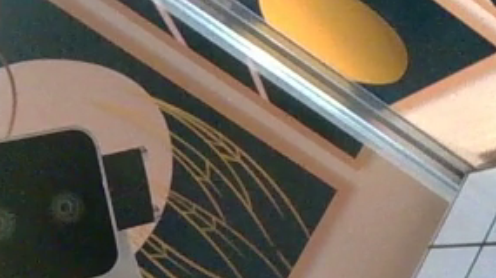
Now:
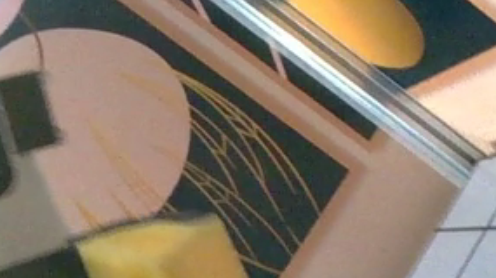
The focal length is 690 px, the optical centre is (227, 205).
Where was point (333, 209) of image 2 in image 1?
[322, 231]
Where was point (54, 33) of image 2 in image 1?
[27, 66]
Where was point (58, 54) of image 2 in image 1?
[32, 87]
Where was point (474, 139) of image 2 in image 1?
[462, 153]
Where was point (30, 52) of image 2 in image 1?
[2, 86]
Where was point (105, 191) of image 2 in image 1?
hidden
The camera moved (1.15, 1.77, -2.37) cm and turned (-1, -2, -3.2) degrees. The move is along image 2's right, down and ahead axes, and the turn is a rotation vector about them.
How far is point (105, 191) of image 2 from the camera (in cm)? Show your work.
In image 1: hidden, so can't triangulate
Depth ~ 78.2 cm
